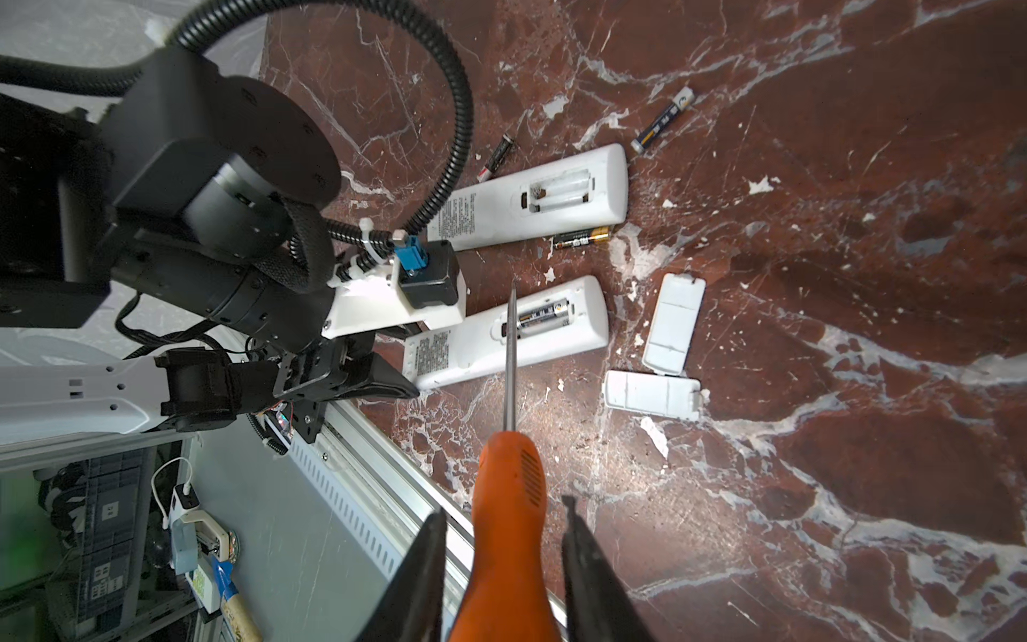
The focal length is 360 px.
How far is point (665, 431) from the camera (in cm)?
24.3
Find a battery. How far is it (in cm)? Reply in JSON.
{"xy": [572, 239], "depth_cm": 26.9}
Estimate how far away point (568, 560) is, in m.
0.08
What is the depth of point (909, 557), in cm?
18.1
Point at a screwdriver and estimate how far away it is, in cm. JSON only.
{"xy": [504, 609], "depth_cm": 6.7}
